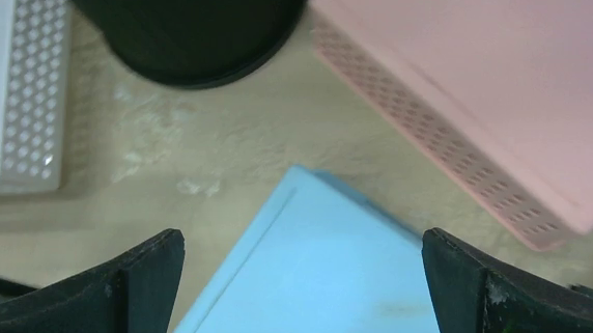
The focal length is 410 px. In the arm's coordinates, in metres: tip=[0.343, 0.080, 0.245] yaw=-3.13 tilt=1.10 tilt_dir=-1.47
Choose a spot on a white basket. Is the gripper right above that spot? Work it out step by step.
White basket: at (19, 21)
Where the gripper would land: (338, 255)
Offset right in the picture ≈ -0.295 m
Offset up in the picture ≈ 0.217 m
Picture right, in the arm's axes = (cos(yaw), sin(yaw)) = (cos(-3.13), sin(-3.13)) = (-1.000, -0.012)
Picture up, in the arm's axes = (-sin(yaw), cos(yaw)) = (0.012, -1.000)
Move = offset right × picture right + offset up × picture up = -0.295 × (-1.000, -0.012) + 0.217 × (0.012, -1.000) = (0.298, -0.213) m
Target = tip + move = (0.343, 0.080) + (0.298, -0.213) = (0.641, -0.133) m
Distance to move = √(0.298² + (-0.213)²) = 0.366 m
Lined up (within 0.02 m)? 0.366 ≥ 0.02, so no
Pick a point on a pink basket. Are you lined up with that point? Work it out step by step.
Pink basket: at (488, 45)
Where the gripper would land: (338, 255)
Offset right in the picture ≈ 0.114 m
Offset up in the picture ≈ 0.151 m
Picture right, in the arm's axes = (cos(yaw), sin(yaw)) = (cos(-3.13), sin(-3.13)) = (-1.000, -0.012)
Picture up, in the arm's axes = (-sin(yaw), cos(yaw)) = (0.012, -1.000)
Move = offset right × picture right + offset up × picture up = 0.114 × (-1.000, -0.012) + 0.151 × (0.012, -1.000) = (-0.112, -0.152) m
Target = tip + move = (0.343, 0.080) + (-0.112, -0.152) = (0.231, -0.072) m
Distance to move = √((-0.112)² + (-0.152)²) = 0.189 m
Lined up (within 0.02 m)? 0.189 ≥ 0.02, so no
